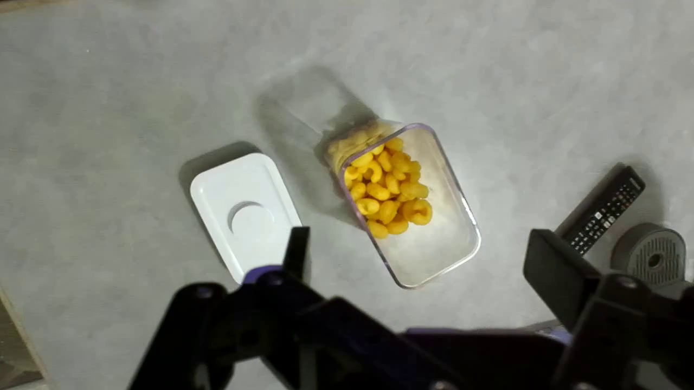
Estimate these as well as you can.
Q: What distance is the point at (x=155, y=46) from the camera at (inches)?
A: Around 17.5 inches
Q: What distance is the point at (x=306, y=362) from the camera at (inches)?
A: Around 3.8 inches
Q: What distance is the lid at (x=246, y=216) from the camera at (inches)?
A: Around 19.9 inches
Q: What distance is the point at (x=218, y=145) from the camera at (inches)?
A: Around 19.1 inches
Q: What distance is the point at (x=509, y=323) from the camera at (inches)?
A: Around 25.5 inches
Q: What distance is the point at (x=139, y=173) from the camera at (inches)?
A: Around 18.8 inches
